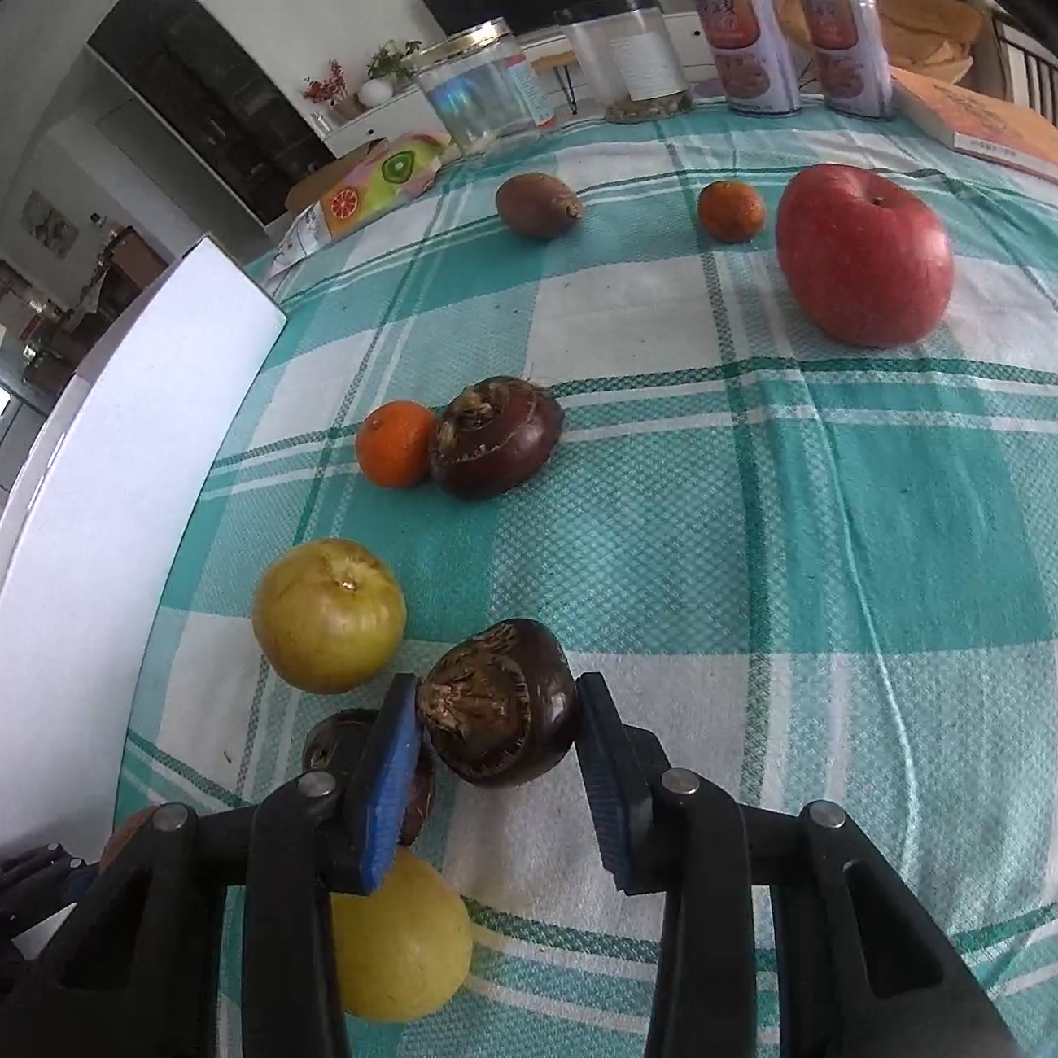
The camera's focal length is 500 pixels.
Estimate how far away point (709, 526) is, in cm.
13.4
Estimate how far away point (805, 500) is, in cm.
12.2
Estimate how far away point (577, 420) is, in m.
0.170
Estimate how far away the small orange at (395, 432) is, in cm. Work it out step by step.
True span ≈ 3.3 cm
Edges: (387, 487), (400, 400)
Span in the image = √((400 − 387)² + (487 − 400)²) = 88 px
Depth = focal length × true span ÷ span in the image = 500 × 3.3 ÷ 88 = 18.8 cm
